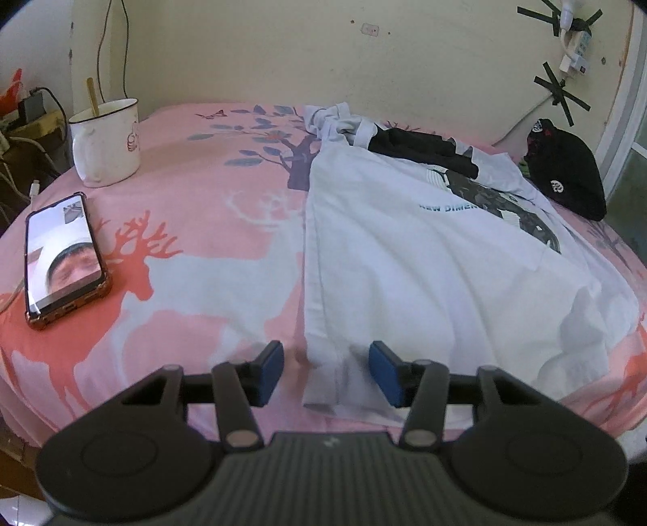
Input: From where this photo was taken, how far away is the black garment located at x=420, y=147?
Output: 0.420 metres.
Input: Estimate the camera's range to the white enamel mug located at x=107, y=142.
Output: 0.223 metres.
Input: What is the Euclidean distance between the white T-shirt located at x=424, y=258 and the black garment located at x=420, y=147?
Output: 0.262 metres.
